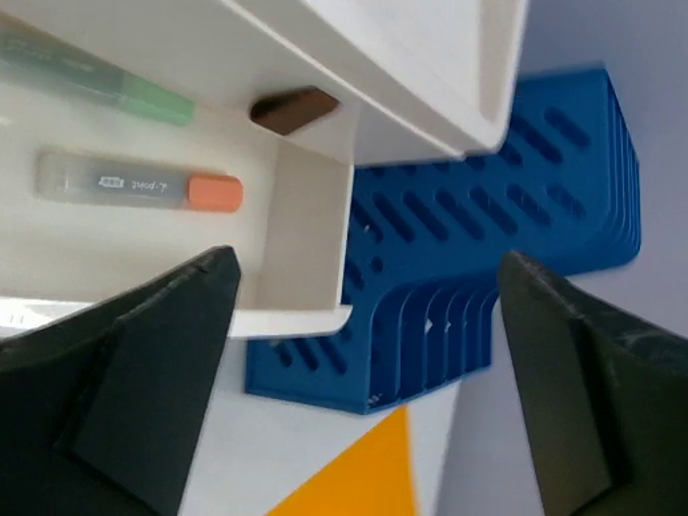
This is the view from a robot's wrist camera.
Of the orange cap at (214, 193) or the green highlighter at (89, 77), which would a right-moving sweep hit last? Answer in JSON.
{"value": "the orange cap"}

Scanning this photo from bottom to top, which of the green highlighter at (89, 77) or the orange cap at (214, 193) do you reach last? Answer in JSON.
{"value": "the green highlighter"}

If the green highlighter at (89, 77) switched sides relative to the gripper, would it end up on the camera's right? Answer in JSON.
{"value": "yes"}

